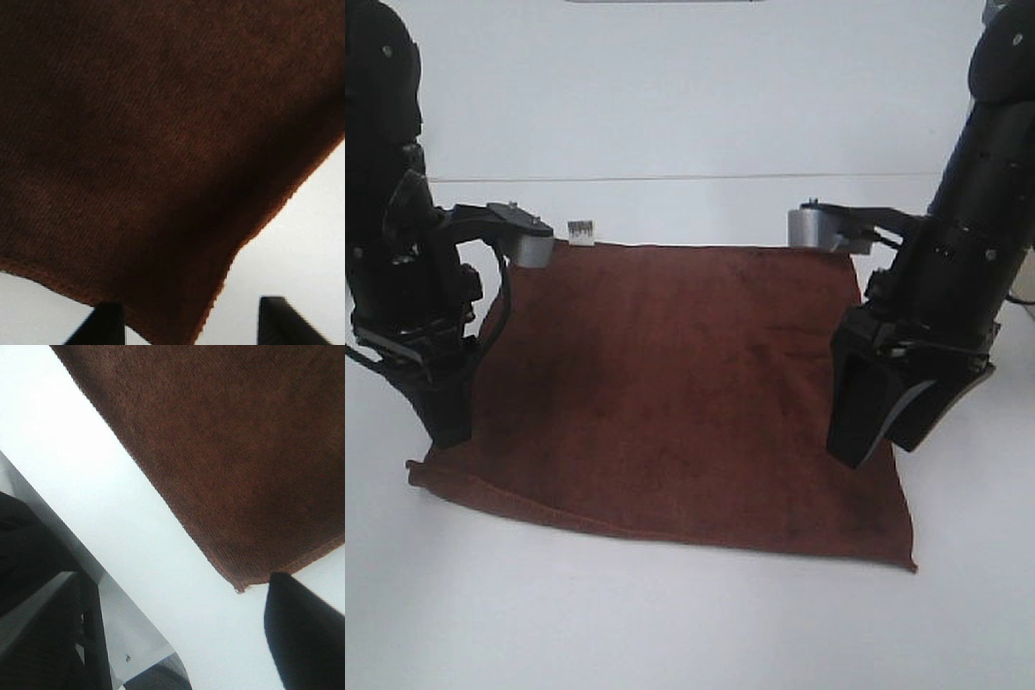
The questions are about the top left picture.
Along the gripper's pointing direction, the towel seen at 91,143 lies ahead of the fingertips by 4 cm.
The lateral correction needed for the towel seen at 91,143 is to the left.
